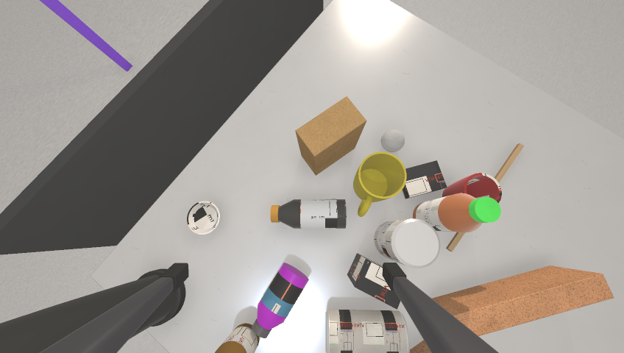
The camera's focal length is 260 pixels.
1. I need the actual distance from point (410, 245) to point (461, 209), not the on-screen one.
7.9 centimeters.
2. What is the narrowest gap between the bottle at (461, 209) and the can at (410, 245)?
1.9 centimeters.
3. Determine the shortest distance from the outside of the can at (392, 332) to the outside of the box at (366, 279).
2.1 centimeters.
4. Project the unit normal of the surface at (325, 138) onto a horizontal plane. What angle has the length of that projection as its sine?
0 deg.
